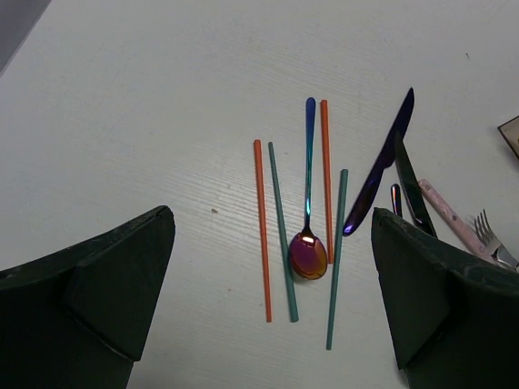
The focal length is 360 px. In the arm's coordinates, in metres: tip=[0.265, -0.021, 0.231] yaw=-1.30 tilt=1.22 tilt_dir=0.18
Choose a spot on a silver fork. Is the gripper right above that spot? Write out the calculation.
Silver fork: pixel (484, 230)
Going straight down, the gripper lands at: (226, 260)
Offset right in the image ≈ 0.301 m
Offset up in the image ≈ 0.042 m
Image right, in the arm's axes = (cos(yaw), sin(yaw)) = (cos(-1.30), sin(-1.30)) = (0.267, -0.964)
Image up, in the arm's axes = (-sin(yaw), cos(yaw)) = (0.964, 0.267)
Move = offset right * image right + offset up * image up = 0.301 * (0.267, -0.964) + 0.042 * (0.964, 0.267) = (0.121, -0.279) m
Target = tip + move = (0.265, -0.021) + (0.121, -0.279) = (0.386, -0.300) m
Length of the move = sqrt(0.121^2 + (-0.279)^2) = 0.304 m
Lined up (within 0.02 m)? 0.304 >= 0.02, so no
